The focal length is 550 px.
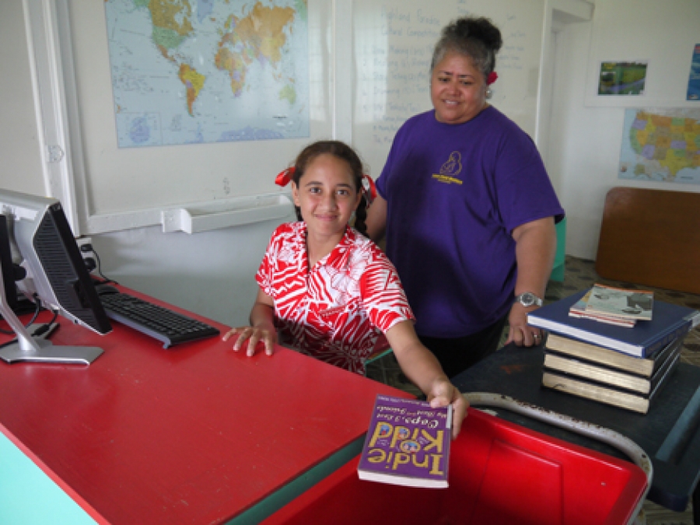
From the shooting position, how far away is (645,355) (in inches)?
40.1

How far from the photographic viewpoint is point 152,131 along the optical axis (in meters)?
2.25

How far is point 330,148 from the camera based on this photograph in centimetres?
142

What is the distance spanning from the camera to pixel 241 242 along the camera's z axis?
2.74 m

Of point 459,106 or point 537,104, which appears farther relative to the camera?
point 537,104

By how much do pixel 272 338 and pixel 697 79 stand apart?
4760 mm

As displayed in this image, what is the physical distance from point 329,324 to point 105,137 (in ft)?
4.26

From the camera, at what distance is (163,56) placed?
87.4 inches

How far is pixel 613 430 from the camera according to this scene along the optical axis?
991 mm

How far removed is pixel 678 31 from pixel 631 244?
1.82 metres

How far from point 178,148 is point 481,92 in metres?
1.35

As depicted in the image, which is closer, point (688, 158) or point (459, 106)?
point (459, 106)

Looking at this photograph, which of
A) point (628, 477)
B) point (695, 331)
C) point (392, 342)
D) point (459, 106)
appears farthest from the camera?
point (695, 331)

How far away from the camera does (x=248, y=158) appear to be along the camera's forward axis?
104 inches

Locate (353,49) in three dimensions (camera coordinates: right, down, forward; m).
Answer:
(0.02, -1.17, 2.99)

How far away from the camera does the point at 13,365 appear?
118 centimetres

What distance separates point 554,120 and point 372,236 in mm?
4118

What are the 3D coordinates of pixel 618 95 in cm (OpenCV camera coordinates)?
(244, -152, 496)

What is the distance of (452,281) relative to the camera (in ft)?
5.60

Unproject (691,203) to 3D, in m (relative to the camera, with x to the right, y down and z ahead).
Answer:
(2.82, -0.49, 4.50)

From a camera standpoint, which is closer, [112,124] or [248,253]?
[112,124]

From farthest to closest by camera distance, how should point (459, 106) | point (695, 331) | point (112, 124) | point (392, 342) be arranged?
point (695, 331) > point (112, 124) > point (459, 106) > point (392, 342)

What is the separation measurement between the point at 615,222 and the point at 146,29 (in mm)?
4267
